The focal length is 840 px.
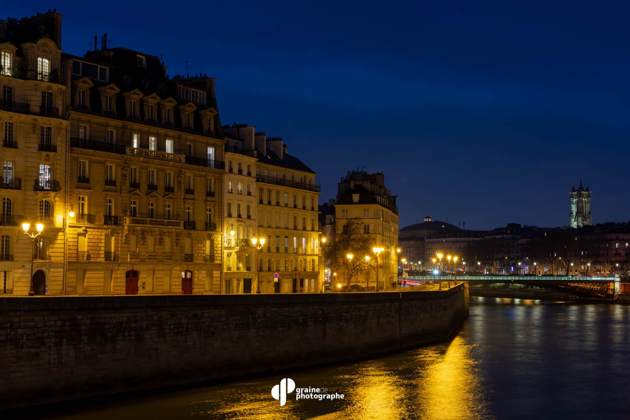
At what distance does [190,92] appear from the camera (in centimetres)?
6694

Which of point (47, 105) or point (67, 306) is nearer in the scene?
point (67, 306)

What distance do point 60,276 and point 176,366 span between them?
1922cm

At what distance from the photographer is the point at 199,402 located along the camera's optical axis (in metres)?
34.7

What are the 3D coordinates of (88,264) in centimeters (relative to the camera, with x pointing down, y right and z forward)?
(364, -1508, 5591)

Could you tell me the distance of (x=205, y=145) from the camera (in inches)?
2623

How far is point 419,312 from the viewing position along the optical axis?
58.7 meters

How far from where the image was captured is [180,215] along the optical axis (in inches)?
2475

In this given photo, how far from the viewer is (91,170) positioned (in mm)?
56500

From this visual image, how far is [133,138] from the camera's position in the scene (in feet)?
197

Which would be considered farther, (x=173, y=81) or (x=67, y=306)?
(x=173, y=81)

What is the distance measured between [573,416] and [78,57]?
131 feet

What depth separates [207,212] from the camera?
217ft

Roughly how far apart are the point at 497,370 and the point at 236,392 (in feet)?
55.2

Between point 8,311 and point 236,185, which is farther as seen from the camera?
point 236,185

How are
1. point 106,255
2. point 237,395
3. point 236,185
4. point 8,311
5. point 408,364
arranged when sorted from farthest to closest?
1. point 236,185
2. point 106,255
3. point 408,364
4. point 237,395
5. point 8,311

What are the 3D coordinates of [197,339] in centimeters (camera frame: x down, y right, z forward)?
(590, -536, 3809)

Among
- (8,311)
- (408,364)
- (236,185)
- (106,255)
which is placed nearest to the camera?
(8,311)

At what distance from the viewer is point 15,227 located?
50188 millimetres

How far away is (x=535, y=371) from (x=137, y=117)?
3252 centimetres

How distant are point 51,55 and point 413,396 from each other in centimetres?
3175

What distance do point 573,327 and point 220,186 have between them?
3351 cm

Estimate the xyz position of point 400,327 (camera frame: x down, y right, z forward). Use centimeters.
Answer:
(767, 559, 5494)
